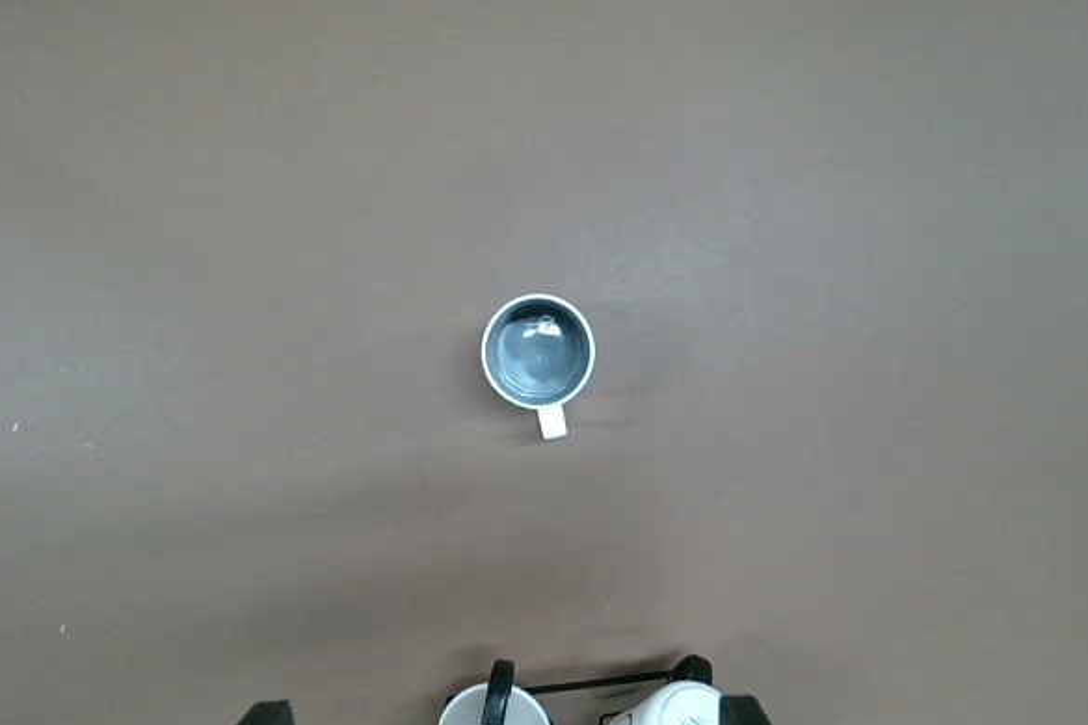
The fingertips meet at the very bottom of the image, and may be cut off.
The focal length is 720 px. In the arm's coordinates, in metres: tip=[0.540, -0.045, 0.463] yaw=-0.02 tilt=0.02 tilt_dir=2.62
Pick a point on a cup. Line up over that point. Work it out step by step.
Cup: pixel (540, 344)
Where the gripper would land: (548, 463)
Error right in the image: about -0.004 m
Error up in the image: about 0.099 m
Image right, in the arm's axes = (cos(yaw), sin(yaw)) = (cos(-0.02), sin(-0.02)) = (1.000, -0.020)
Image up, in the arm's axes = (-sin(yaw), cos(yaw)) = (0.020, 1.000)
Move = error right * image right + error up * image up = -0.004 * (1.000, -0.020) + 0.099 * (0.020, 1.000) = (-0.002, 0.099) m
Target = tip + move = (0.540, -0.045) + (-0.002, 0.099) = (0.538, 0.054) m
Distance to move = sqrt((-0.002)^2 + 0.099^2) = 0.099 m
Lined up already (within 0.02 m)? 0.099 >= 0.02, so no
